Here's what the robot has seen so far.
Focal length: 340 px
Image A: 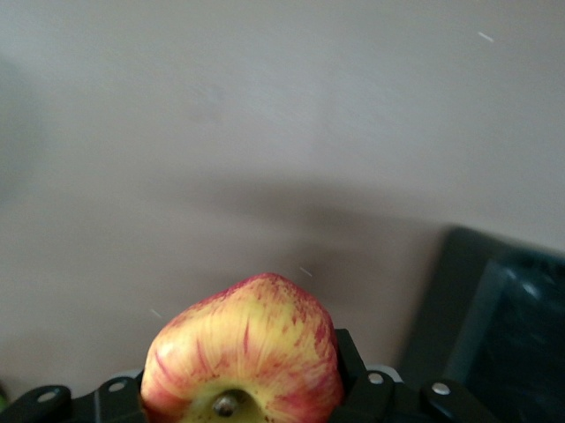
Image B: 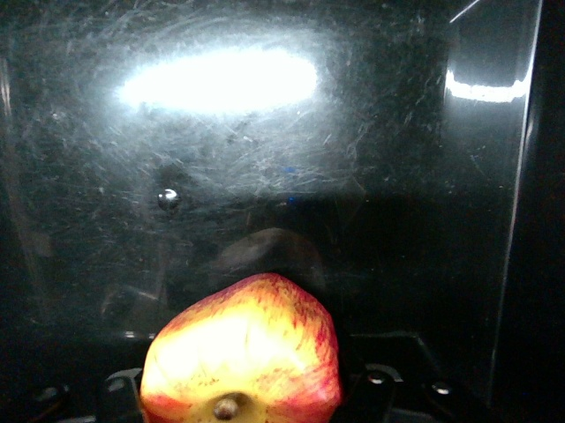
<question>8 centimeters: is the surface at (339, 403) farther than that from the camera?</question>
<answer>Yes</answer>
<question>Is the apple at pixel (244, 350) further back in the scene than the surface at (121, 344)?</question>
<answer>No</answer>
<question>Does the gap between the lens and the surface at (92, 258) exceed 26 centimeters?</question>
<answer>No</answer>
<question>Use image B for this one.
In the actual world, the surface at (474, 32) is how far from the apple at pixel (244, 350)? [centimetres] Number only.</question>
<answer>14</answer>
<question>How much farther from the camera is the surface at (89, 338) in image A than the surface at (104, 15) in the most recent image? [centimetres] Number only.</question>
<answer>19</answer>
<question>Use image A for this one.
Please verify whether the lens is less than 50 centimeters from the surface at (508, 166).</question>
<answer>Yes</answer>
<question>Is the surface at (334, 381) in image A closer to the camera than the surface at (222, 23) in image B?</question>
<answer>Yes</answer>
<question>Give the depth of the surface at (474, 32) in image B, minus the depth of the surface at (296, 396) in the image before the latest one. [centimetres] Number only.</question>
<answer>3</answer>
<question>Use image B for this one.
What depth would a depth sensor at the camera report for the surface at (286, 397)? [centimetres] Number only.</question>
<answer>10</answer>
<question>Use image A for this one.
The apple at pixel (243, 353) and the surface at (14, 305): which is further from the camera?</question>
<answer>surface at (14, 305)</answer>
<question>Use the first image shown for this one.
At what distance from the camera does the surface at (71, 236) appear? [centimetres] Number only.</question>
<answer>30</answer>
